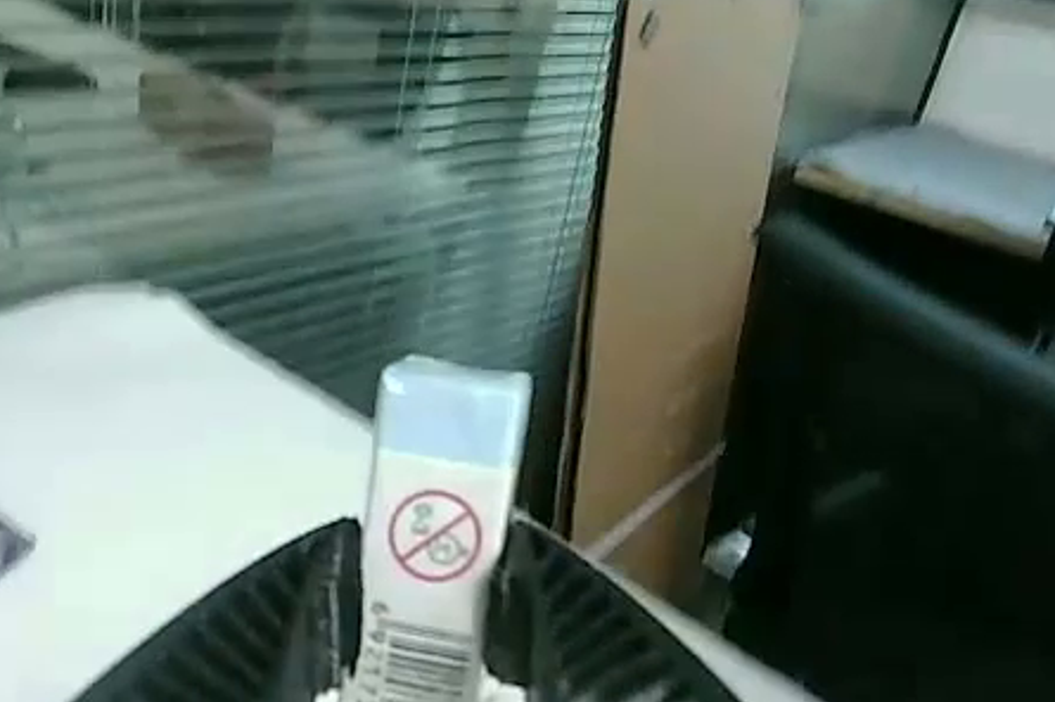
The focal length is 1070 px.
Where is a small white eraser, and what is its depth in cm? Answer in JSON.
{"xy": [451, 425], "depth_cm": 13.2}
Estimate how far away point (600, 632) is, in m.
0.114
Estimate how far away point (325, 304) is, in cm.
108.5
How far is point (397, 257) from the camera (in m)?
1.143
